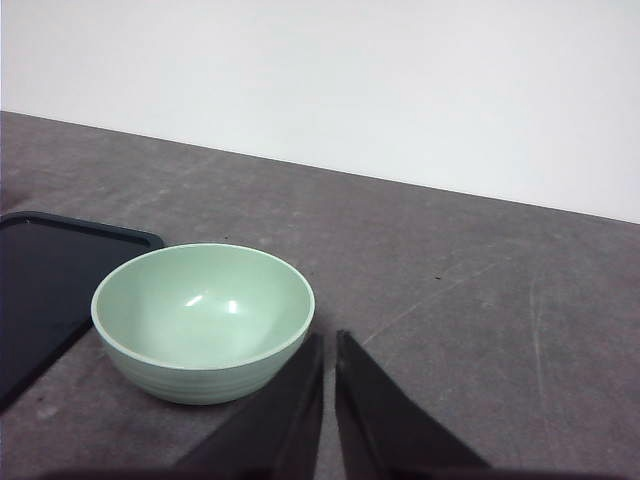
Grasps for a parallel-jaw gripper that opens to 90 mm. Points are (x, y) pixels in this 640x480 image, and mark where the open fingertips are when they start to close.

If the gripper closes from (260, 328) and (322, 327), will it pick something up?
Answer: Yes

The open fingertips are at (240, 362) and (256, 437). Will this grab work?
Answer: Yes

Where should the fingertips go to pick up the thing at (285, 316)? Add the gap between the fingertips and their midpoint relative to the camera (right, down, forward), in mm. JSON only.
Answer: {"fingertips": [[281, 361], [311, 371]], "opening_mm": 20, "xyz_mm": [-21, 81, 288]}

